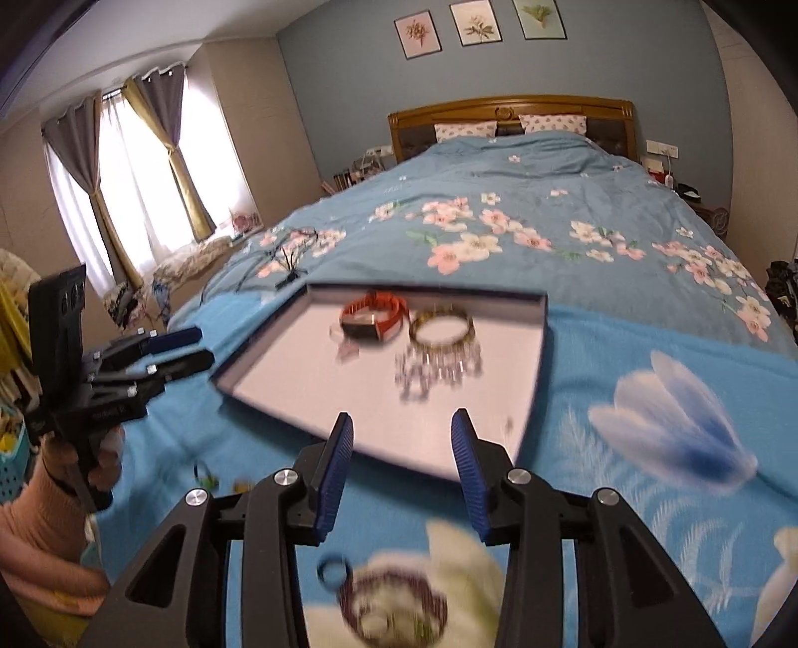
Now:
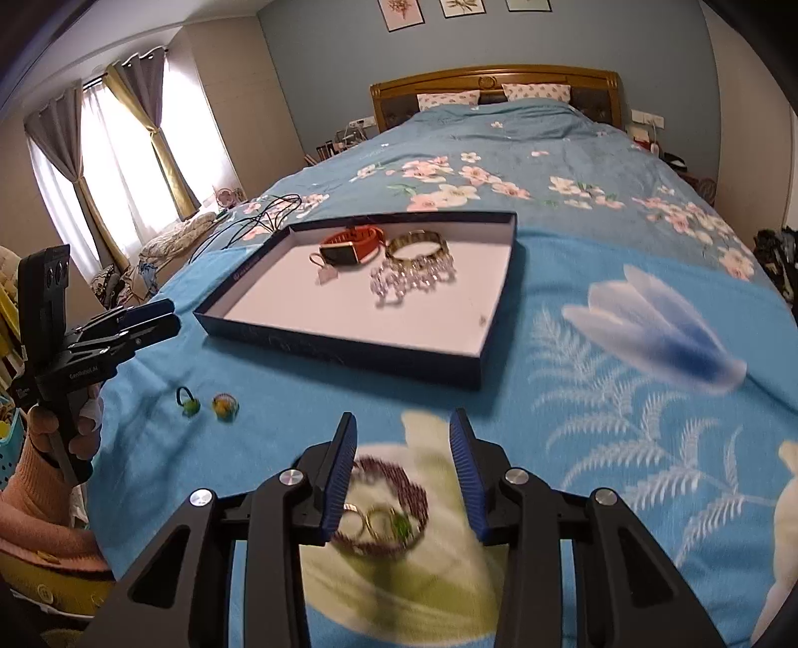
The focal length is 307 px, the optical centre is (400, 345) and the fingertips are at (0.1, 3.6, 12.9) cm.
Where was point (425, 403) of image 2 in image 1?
[448, 513]
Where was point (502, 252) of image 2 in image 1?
[532, 340]
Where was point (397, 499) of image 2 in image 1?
[420, 604]
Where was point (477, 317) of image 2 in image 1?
[504, 419]
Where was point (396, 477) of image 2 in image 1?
[420, 585]
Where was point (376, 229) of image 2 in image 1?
[399, 299]
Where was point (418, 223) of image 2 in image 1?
[443, 296]
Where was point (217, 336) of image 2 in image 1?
[233, 403]
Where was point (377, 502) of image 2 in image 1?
[401, 607]
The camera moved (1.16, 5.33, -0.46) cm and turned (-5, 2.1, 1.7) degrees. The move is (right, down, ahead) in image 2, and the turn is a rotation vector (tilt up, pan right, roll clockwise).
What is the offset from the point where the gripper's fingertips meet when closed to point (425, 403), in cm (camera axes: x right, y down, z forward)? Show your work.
Same point in image 1: (448, 513)
Lens distortion: too large to triangulate
Depth ≈ 17.8 cm
Right of the camera = (x − centre x) × depth ÷ focal length = (425 − 400) × 17.8 ÷ 307 = 1.4 cm
Down from the camera = (y − centre y) × depth ÷ focal length = (403 − 345) × 17.8 ÷ 307 = 3.4 cm
Offset = (right, down, depth) − fingertips = (1.4, 3.4, 17.8) − (0.1, 3.6, 12.9) = (1.3, -0.2, 4.9) cm
Between the fingers? no
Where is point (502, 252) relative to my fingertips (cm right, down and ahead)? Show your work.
Same point in image 1: (532, 340)
Lens distortion: too large to triangulate
Depth ≈ 26.9 cm
Right of the camera ≈ 9.6 cm
Down from the camera ≈ -8.7 cm
Offset = (right, down, depth) − fingertips = (9.6, -8.7, 26.9) − (0.1, 3.6, 12.9) = (9.5, -12.3, 14.0) cm
Between the fingers? no
